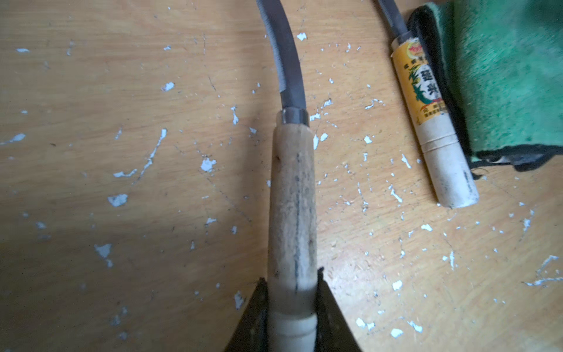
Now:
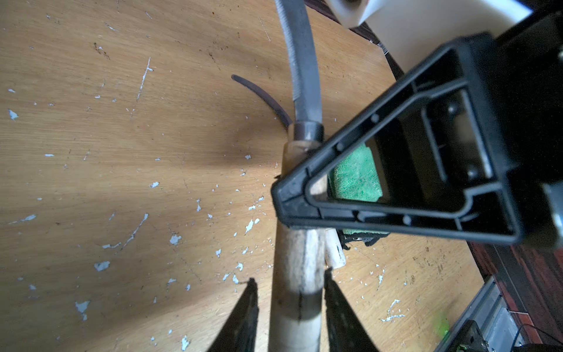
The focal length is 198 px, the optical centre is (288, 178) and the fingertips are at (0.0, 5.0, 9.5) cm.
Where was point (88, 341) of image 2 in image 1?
[119, 292]
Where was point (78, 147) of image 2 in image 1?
[57, 36]
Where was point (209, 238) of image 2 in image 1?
[256, 163]
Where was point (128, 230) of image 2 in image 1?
[143, 153]
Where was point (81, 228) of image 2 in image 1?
[83, 150]
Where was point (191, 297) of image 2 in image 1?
[239, 243]
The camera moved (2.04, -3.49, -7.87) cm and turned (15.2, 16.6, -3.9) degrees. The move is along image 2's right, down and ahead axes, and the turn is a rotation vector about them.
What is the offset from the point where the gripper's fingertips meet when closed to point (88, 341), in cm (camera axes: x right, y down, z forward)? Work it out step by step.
Match in image 1: (119, 292)
Lens distortion: small
With the camera's turn undone = (119, 292) rotated by (-15.2, -16.6, 3.9) degrees = (-127, 442)
Disparity in x = -127 - 88 = -215 px
Pixels from centre = -127 - 288 = -415 px
Depth = (focal length · move right - pixels from centre · move ahead) / disparity = (198 · 2.04 - (-415) · (-7.87)) / (-215) = (403.92 - 3266.05) / (-215) = -2862.13 / (-215) = 13.3 cm
Right of the camera ≈ -13.5 cm
Down from the camera ≈ 10.3 cm
Offset = (right, down, depth) - fingertips = (-13.5, 10.3, 13.3) - (0.0, 5.0, 9.5) = (-13.5, 5.3, 3.8) cm
Between the fingers? no
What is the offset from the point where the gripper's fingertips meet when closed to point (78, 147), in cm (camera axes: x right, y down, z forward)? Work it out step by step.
Match in image 1: (57, 36)
Lens distortion: small
With the camera's turn undone = (57, 36) rotated by (-15.2, -16.6, 3.9) degrees = (-56, 38)
Disparity in x = -56 - 78 = -134 px
Pixels from centre = -56 - 288 = -344 px
Depth = (focal length · move right - pixels from centre · move ahead) / disparity = (198 · 2.04 - (-344) · (-7.87)) / (-134) = (403.92 - 2707.28) / (-134) = -2303.36 / (-134) = 17.2 cm
Right of the camera ≈ -18.3 cm
Down from the camera ≈ -2.5 cm
Offset = (right, down, depth) - fingertips = (-18.3, -2.5, 17.2) - (0.0, 5.0, 9.5) = (-18.3, -7.5, 7.7) cm
Between the fingers? no
